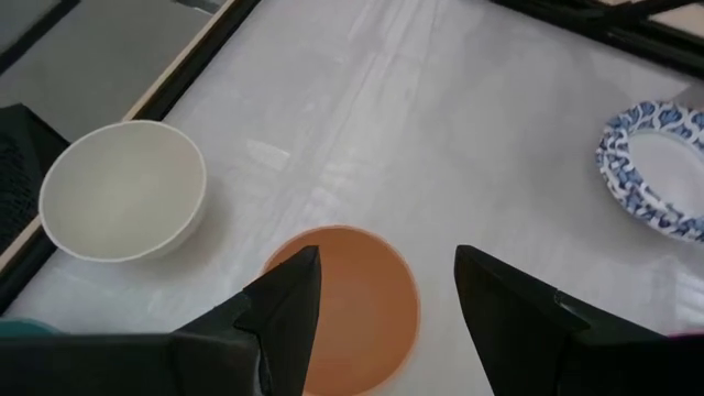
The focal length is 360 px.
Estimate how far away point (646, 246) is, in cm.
45.3
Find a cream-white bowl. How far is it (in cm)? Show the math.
Location: (122, 189)
Edge pixels: (122, 121), (122, 261)
Size in the image = 261 − 121 = 140 px
Physical size ≈ 14.3 cm
Distance = focal length × physical size ÷ size in the image = 360 × 14.3 ÷ 140 = 36.8 cm
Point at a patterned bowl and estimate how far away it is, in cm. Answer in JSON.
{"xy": [655, 168], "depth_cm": 47.4}
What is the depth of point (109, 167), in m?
0.38
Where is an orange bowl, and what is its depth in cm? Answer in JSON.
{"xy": [369, 292], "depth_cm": 37.4}
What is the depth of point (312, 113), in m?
0.49
